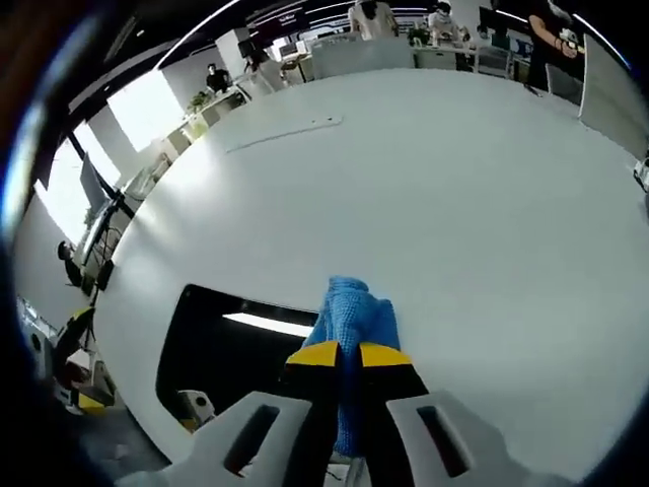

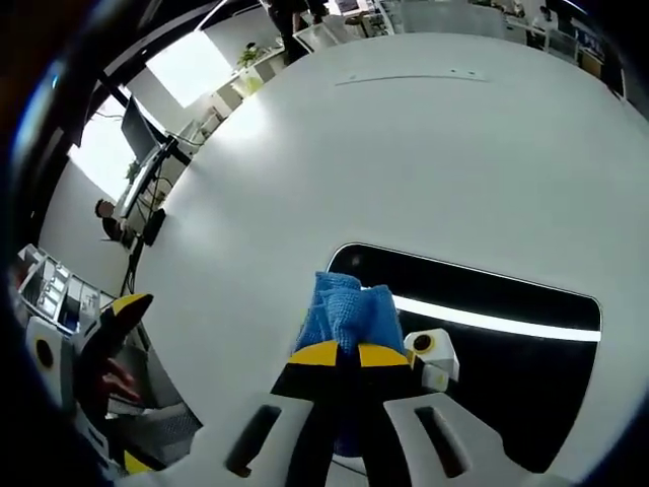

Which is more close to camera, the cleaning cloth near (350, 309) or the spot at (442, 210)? Of the cleaning cloth near (350, 309) and the spot at (442, 210), nearest the camera position is the cleaning cloth near (350, 309).
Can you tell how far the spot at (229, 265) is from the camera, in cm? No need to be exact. The depth of the spot at (229, 265) is 21 cm.
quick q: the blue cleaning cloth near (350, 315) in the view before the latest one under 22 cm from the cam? yes
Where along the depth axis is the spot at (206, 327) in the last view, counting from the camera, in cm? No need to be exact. The range from the camera to the spot at (206, 327) in the last view is 19 cm.
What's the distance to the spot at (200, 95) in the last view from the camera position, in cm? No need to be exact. The depth of the spot at (200, 95) in the last view is 269 cm.
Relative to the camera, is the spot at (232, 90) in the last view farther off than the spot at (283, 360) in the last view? yes
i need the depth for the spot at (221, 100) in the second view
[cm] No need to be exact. The estimated depth of the spot at (221, 100) in the second view from the camera is 302 cm.
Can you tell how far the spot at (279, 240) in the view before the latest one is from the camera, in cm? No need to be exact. The spot at (279, 240) in the view before the latest one has a depth from the camera of 21 cm.
